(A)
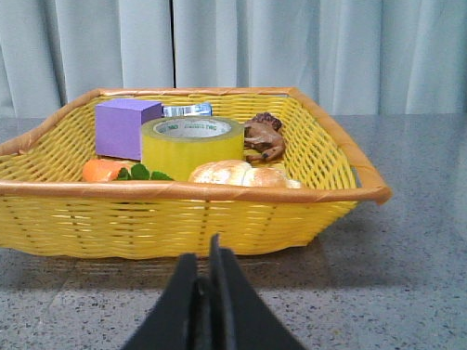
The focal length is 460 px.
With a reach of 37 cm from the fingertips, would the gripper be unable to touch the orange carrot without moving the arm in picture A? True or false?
False.
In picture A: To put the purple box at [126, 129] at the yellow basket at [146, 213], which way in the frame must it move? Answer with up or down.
Down.
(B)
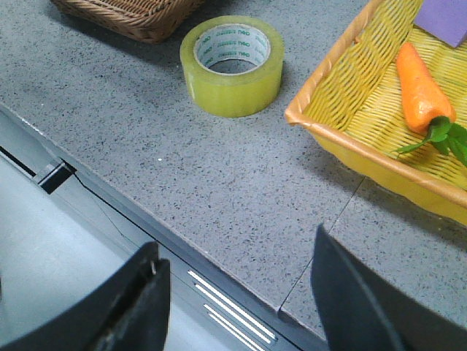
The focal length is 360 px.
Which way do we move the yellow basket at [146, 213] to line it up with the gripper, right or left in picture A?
Right.
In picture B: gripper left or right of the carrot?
Left.
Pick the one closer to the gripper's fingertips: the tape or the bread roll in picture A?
The bread roll.
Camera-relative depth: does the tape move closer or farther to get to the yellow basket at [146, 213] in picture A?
Closer.
